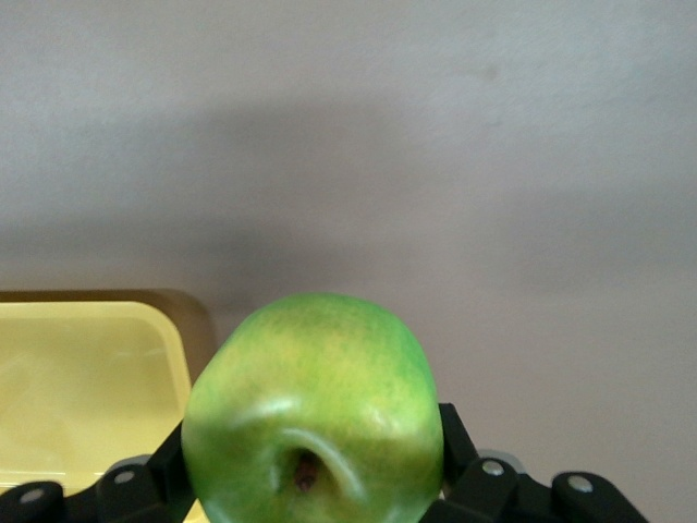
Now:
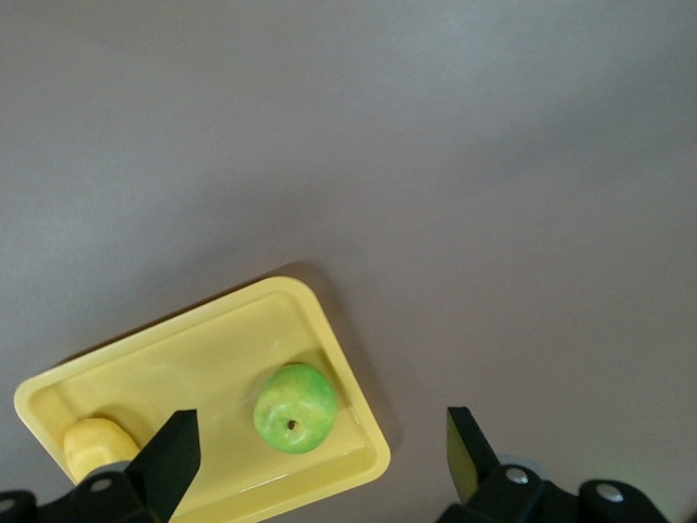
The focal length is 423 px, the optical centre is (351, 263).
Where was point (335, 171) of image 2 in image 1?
[249, 216]
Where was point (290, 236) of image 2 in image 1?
[178, 263]
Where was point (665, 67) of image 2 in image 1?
[645, 247]
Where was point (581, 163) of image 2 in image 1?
[518, 309]
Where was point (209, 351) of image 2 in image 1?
[58, 344]
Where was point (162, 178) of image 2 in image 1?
[51, 147]
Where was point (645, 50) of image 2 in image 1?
[631, 221]
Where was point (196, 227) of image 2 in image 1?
[77, 214]
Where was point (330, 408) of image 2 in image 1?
hidden
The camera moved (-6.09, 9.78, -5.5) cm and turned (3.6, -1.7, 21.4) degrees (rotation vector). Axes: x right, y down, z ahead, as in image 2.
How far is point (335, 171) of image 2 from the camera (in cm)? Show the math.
In image 1: (249, 216)
Lens distortion: small
Corrected for the turn = (249, 216) rotated by (-3.6, 1.7, -21.4) degrees = (257, 280)
Disparity in y = 280 − 171 = 109 px
Pixels from centre = 280 − 263 = 17 px
Depth = (focal length × move down − pixels from centre × move ahead) / disparity = (423 × 9.78 − 17 × (-5.5)) / 109 = (4136.94 − (-93.5)) / 109 = 4230.44 / 109 = 38.8 cm
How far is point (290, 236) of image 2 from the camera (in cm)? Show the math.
In image 1: (178, 263)
Lens distortion: small
Corrected for the turn = (178, 263) rotated by (-3.6, 1.7, -21.4) degrees = (208, 349)
Disparity in y = 349 − 236 = 113 px
Pixels from centre = 349 − 263 = 86 px
Depth = (focal length × move down − pixels from centre × move ahead) / disparity = (423 × 9.78 − 86 × (-5.5)) / 113 = (4136.94 − (-473)) / 113 = 4609.94 / 113 = 40.8 cm
